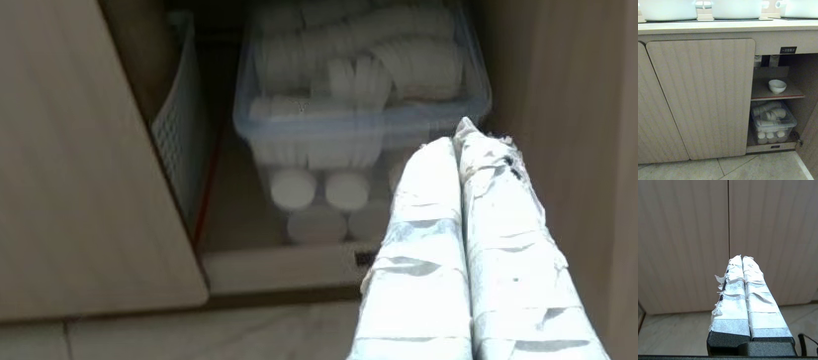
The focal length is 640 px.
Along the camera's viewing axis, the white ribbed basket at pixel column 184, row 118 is 0.900 m out.
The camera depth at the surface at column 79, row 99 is 0.638 m.
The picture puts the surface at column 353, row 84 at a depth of 0.796 m.
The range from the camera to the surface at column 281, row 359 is 0.856 m.
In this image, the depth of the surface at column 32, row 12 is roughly 0.575 m.
